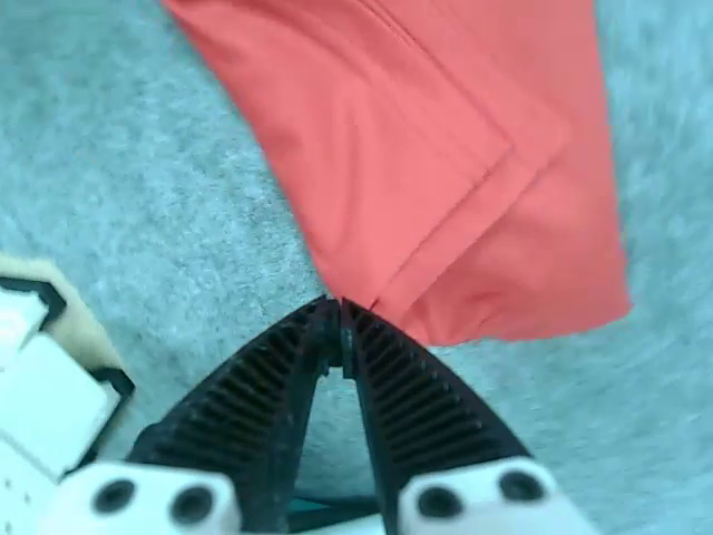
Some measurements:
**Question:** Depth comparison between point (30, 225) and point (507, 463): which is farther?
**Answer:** point (30, 225)

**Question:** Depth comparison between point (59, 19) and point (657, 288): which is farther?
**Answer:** point (657, 288)

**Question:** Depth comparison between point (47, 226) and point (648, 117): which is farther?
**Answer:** point (47, 226)

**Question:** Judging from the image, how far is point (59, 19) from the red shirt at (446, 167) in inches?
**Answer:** ~5.7 in

